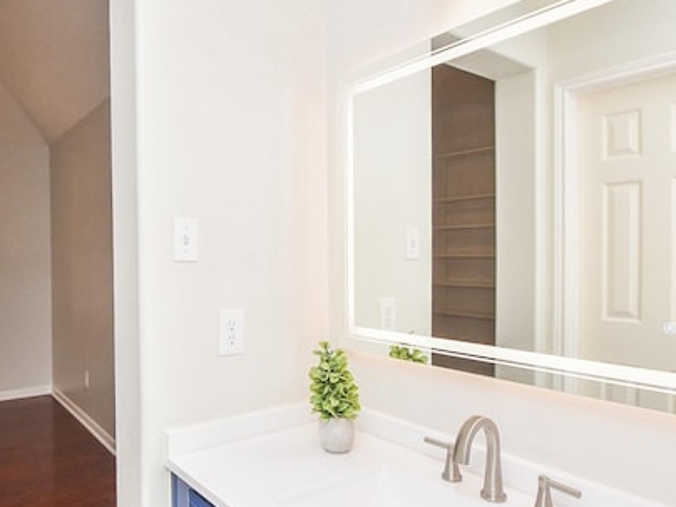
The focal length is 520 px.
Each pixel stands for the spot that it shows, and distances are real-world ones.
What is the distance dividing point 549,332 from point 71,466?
130 inches

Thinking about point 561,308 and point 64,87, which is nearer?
point 561,308

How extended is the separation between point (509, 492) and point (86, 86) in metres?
3.68

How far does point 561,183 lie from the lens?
1.12 metres

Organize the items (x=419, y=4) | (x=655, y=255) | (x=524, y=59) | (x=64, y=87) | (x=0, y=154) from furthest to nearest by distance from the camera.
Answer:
(x=0, y=154)
(x=64, y=87)
(x=419, y=4)
(x=524, y=59)
(x=655, y=255)

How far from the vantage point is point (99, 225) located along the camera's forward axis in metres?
3.76

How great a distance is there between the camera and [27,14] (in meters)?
3.19

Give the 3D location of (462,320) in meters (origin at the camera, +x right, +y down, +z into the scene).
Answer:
(0.30, 0.17, 1.31)

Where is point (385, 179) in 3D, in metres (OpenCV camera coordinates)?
(0.13, -0.21, 1.54)

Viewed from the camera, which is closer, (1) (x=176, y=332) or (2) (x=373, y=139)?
(1) (x=176, y=332)

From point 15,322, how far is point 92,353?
136 centimetres

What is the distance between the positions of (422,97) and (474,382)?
0.74 metres

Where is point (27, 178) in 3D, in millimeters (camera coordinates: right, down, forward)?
(-2959, -716, 4752)

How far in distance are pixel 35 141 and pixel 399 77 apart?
4.52 m

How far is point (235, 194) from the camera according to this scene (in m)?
1.44

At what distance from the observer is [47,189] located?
4.86 metres

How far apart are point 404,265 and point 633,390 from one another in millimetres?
644

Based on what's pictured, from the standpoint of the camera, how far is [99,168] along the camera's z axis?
3.80m

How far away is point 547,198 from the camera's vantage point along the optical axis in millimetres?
1141

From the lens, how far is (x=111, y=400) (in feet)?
11.8

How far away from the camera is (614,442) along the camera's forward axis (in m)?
1.02

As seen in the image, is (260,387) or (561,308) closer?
(561,308)

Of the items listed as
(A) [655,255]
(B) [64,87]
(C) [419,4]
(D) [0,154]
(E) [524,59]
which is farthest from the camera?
(D) [0,154]
